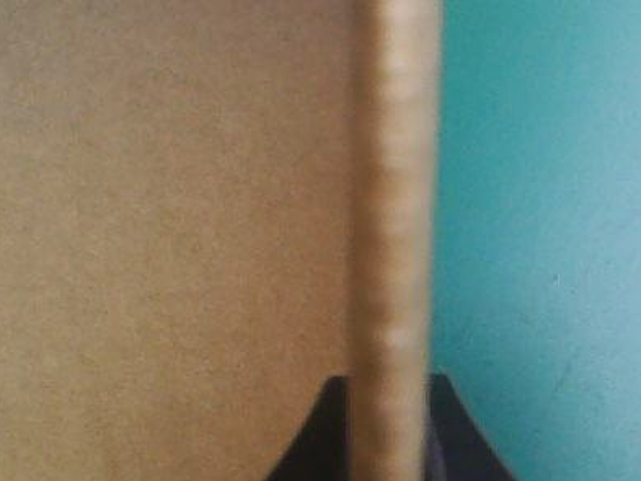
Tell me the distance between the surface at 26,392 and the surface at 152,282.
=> about 0.038m
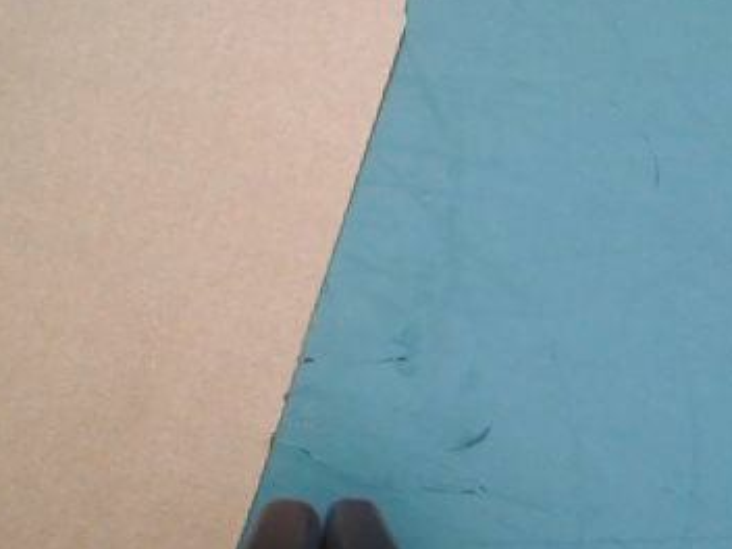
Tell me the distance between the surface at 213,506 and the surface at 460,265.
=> about 0.074m
